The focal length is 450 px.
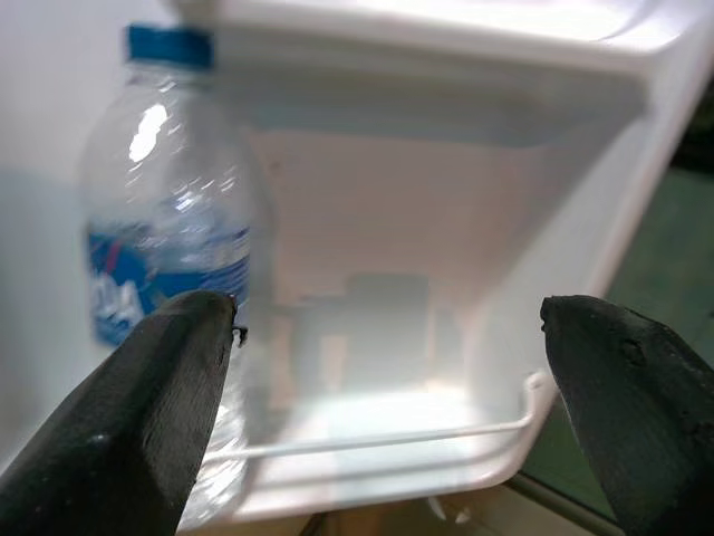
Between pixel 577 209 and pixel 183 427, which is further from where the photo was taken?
pixel 577 209

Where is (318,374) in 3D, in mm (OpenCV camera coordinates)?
(-24, 69, 279)

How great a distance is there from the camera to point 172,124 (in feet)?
0.505

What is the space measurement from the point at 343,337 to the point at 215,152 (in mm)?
140

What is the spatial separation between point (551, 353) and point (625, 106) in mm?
138

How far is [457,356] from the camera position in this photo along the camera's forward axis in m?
0.296

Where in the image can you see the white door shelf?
(379,458)

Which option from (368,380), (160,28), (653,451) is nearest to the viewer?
(653,451)

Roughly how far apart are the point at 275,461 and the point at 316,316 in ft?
0.295

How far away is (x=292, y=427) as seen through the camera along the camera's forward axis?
0.919 ft

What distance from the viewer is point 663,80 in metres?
0.175

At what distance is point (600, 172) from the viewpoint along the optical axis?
8.01 inches

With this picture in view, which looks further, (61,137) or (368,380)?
(368,380)

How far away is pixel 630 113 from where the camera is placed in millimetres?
186

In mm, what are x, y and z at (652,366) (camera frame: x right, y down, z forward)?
(45, 16, 69)

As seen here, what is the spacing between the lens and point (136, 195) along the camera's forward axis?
15.6 centimetres

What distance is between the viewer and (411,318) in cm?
27.4

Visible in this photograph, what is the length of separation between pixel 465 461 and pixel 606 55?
23.4cm
